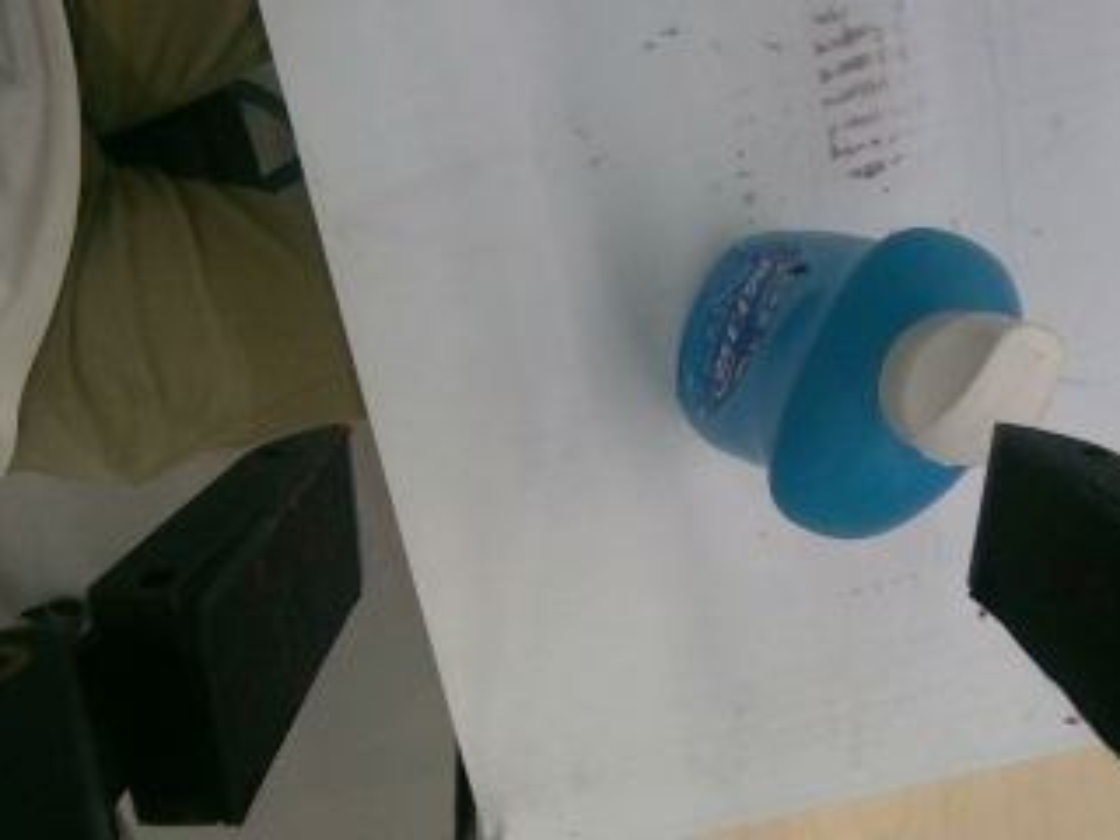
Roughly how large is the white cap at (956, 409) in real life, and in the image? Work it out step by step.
Real span ≈ 3.1 cm
Endpoints: (936, 460), (993, 317)
Span in pixels = √((993 - 936)² + (460 - 317)²) = 154 px
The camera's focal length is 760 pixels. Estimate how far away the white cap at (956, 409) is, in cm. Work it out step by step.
Distance = focal length · real span / span in pixels = 760 · 3.1 / 154 = 15.3 cm
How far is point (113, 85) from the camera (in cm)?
43.0
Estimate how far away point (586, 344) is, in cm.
34.0
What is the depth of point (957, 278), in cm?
17.5
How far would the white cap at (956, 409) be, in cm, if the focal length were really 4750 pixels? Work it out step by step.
Distance = focal length · real span / span in pixels = 4750 · 3.1 / 154 = 95.6 cm
